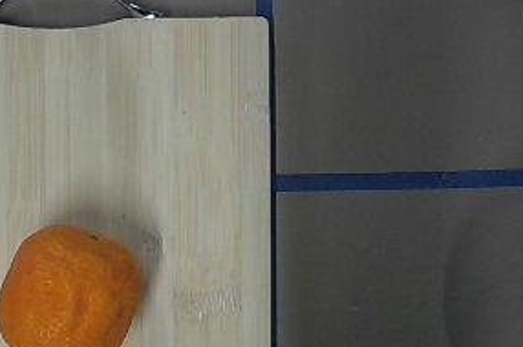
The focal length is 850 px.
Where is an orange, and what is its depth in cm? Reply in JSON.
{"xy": [74, 287], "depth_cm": 42.7}
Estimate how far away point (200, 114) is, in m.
0.48
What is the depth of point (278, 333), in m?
0.49
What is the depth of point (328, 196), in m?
0.49
